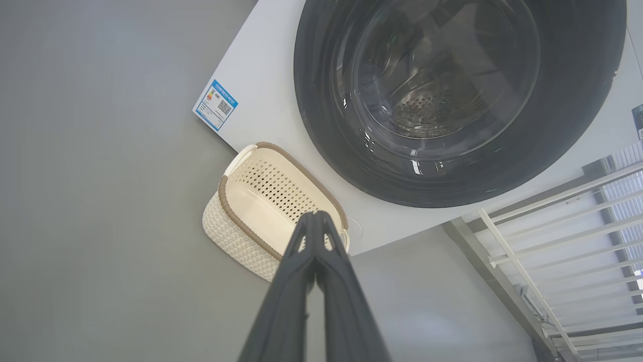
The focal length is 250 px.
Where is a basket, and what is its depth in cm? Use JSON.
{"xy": [271, 191], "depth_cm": 60.1}
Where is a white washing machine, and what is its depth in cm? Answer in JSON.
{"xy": [445, 103], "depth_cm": 44.1}
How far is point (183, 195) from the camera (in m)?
0.474
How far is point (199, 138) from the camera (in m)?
0.563
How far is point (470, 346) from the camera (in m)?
1.014
